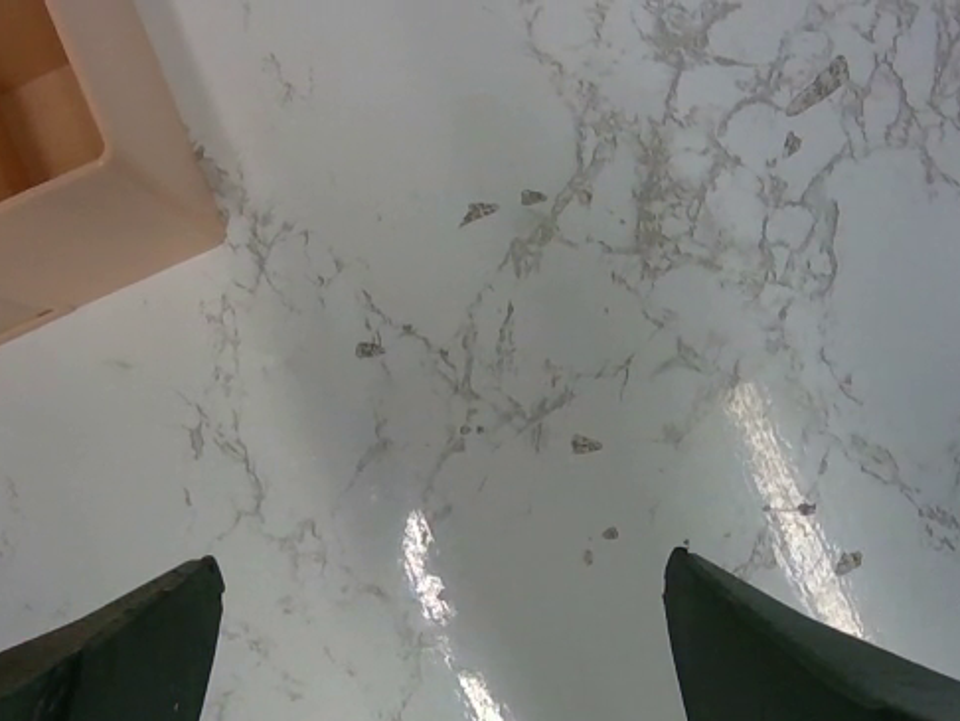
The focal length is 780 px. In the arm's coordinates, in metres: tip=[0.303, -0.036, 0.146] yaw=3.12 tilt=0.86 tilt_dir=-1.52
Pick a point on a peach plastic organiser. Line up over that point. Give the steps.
Peach plastic organiser: pixel (12, 127)
Going straight down, the gripper lands at: (476, 518)
Offset right in the image: about -0.168 m
Offset up in the image: about 0.144 m
Image right, in the arm's axes = (cos(yaw), sin(yaw)) = (cos(3.12), sin(3.12)) = (-1.000, 0.022)
Image up, in the arm's axes = (-sin(yaw), cos(yaw)) = (-0.022, -1.000)
Move = offset right * image right + offset up * image up = -0.168 * (-1.000, 0.022) + 0.144 * (-0.022, -1.000) = (0.165, -0.148) m
Goal = tip + move = (0.303, -0.036) + (0.165, -0.148) = (0.468, -0.184) m
Length of the move = sqrt(0.165^2 + (-0.148)^2) = 0.222 m
Already lined up (within 0.02 m)? 0.222 >= 0.02, so no
